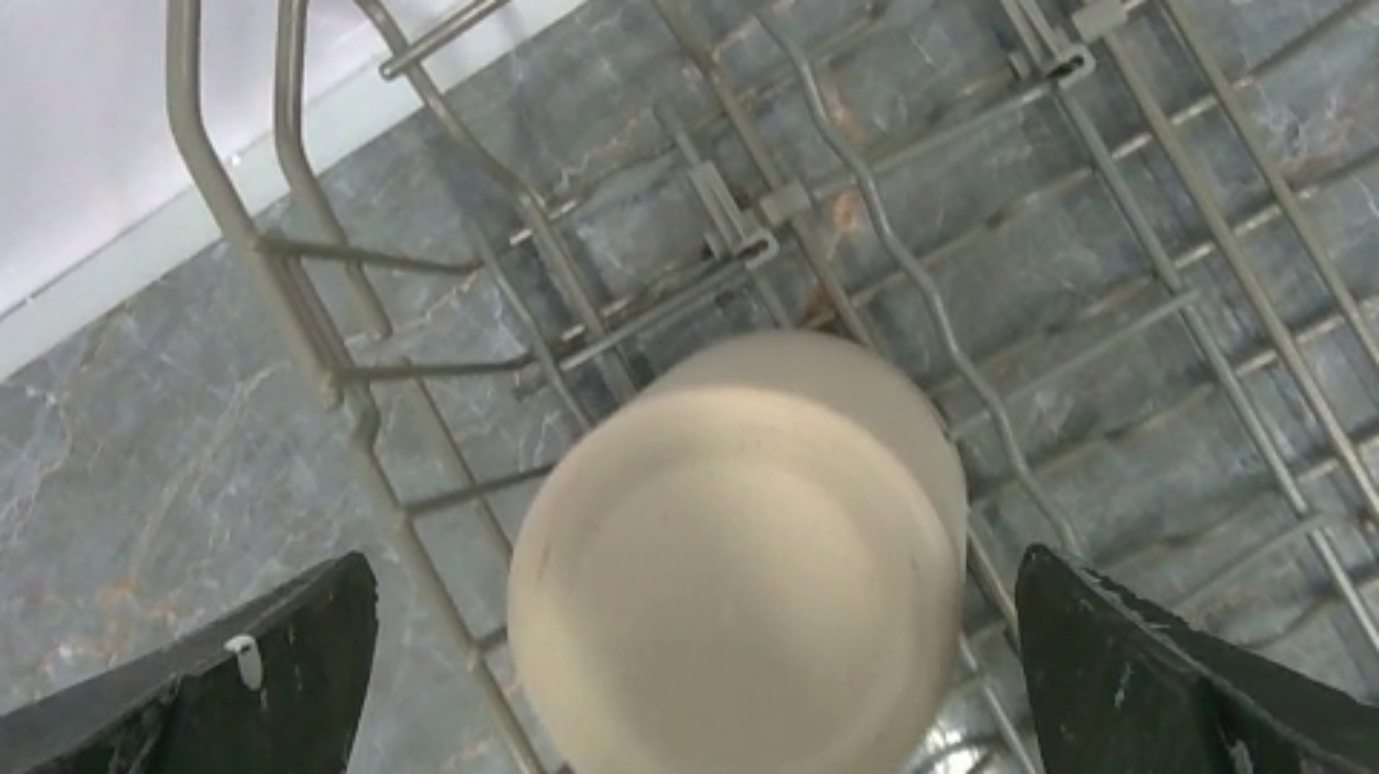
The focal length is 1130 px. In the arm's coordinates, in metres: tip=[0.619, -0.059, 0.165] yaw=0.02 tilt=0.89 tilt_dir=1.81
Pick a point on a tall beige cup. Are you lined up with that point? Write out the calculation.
Tall beige cup: pixel (735, 583)
Going straight down, the gripper lands at: (694, 577)
Gap right in the picture ≈ 0.005 m
Gap up in the picture ≈ 0.000 m
Picture right, in the arm's axes = (cos(yaw), sin(yaw)) = (cos(0.02), sin(0.02)) = (1.000, 0.020)
Picture up, in the arm's axes = (-sin(yaw), cos(yaw)) = (-0.020, 1.000)
Move = gap right * picture right + gap up * picture up = 0.005 * (1.000, 0.020) + 0.000 * (-0.020, 1.000) = (0.005, 0.000) m
Target = tip + move = (0.619, -0.059) + (0.005, 0.000) = (0.624, -0.059) m
Length of the move = sqrt(0.005^2 + 0.000^2) = 0.005 m
Lined up (within 0.02 m)? 0.005 < 0.02, so yes
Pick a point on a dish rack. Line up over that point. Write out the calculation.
Dish rack: pixel (187, 55)
Going straight down, the gripper lands at: (694, 577)
Gap right in the picture ≈ -0.110 m
Gap up in the picture ≈ 0.090 m
Picture right, in the arm's axes = (cos(yaw), sin(yaw)) = (cos(0.02), sin(0.02)) = (1.000, 0.020)
Picture up, in the arm's axes = (-sin(yaw), cos(yaw)) = (-0.020, 1.000)
Move = gap right * picture right + gap up * picture up = -0.110 * (1.000, 0.020) + 0.090 * (-0.020, 1.000) = (-0.112, 0.088) m
Target = tip + move = (0.619, -0.059) + (-0.112, 0.088) = (0.507, 0.029) m
Length of the move = sqrt((-0.112)^2 + 0.088^2) = 0.142 m
Already lined up (within 0.02 m)? 0.142 >= 0.02, so no
